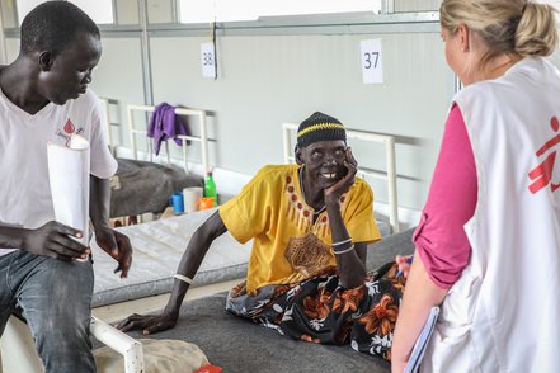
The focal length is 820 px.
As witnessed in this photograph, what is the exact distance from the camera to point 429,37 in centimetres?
388

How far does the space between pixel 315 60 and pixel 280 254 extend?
196cm

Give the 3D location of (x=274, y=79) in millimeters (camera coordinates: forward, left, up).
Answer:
(4898, 30, 645)

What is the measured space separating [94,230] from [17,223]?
33cm

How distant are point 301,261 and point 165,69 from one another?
10.9 ft

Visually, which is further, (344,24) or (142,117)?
(142,117)

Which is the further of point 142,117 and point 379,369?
point 142,117

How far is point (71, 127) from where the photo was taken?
7.45ft

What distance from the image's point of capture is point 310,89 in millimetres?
4650

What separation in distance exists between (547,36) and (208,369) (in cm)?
138

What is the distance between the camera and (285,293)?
2.80 meters

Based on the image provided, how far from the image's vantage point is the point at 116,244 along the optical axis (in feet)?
7.87

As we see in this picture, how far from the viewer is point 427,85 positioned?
3.95 m

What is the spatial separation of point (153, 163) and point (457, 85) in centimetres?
286

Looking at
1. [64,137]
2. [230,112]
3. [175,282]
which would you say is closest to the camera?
[64,137]

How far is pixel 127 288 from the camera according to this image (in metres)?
3.51

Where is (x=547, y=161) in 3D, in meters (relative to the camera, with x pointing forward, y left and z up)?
(1.43, -0.47, 0.04)

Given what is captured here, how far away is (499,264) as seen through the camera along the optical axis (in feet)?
4.76

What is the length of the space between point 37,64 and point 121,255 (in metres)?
0.61

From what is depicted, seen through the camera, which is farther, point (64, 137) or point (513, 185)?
point (64, 137)

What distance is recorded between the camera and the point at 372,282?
2.73 metres

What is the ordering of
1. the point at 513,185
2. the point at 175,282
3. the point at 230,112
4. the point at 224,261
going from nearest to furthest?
the point at 513,185 → the point at 175,282 → the point at 224,261 → the point at 230,112

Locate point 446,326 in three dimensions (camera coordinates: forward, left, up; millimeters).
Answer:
(1552, -317, -267)
